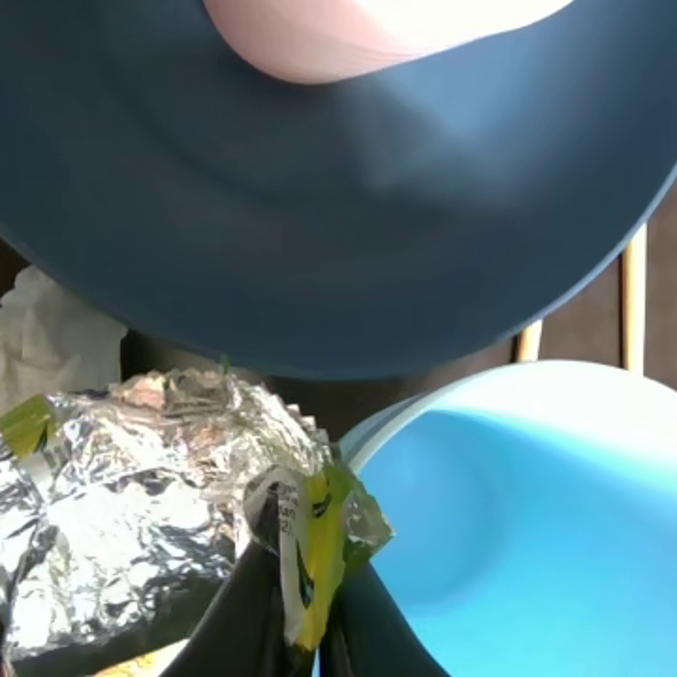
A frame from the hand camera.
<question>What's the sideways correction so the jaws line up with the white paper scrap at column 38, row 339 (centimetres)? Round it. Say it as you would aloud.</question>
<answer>Six centimetres left</answer>
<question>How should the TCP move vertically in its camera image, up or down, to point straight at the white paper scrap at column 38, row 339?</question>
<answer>Up</answer>
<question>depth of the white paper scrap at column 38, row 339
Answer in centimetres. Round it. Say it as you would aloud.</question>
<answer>Thirteen centimetres</answer>
